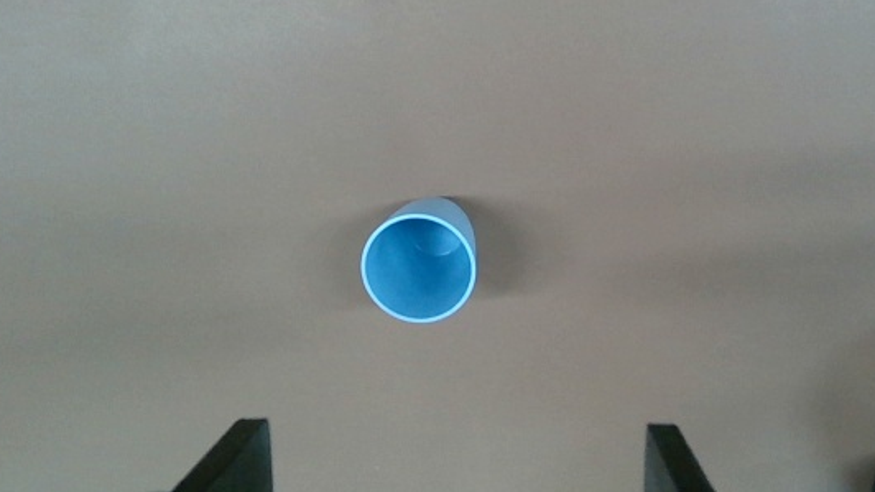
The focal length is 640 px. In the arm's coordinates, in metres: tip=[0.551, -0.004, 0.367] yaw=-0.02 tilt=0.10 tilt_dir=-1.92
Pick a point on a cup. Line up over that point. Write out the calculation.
Cup: at (420, 257)
Where the gripper would land: (503, 184)
Error right in the image ≈ -0.068 m
Error up in the image ≈ -0.056 m
Image right, in the arm's axes = (cos(yaw), sin(yaw)) = (cos(-0.02), sin(-0.02)) = (1.000, -0.020)
Image up, in the arm's axes = (-sin(yaw), cos(yaw)) = (0.020, 1.000)
Move = error right * image right + error up * image up = -0.068 * (1.000, -0.020) + (-0.056) * (0.020, 1.000) = (-0.069, -0.055) m
New position = tip + move = (0.551, -0.004) + (-0.069, -0.055) = (0.482, -0.059) m
Distance to move = sqrt((-0.069)^2 + (-0.055)^2) = 0.088 m
Already lined up (within 0.02 m)? 0.088 >= 0.02, so no
